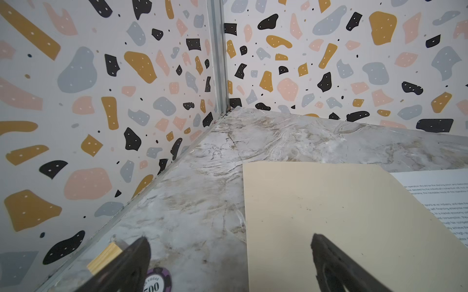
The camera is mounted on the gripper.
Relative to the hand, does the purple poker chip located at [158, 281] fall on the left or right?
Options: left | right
left
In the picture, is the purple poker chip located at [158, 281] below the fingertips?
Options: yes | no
yes
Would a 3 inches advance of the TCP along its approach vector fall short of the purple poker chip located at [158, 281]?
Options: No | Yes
No
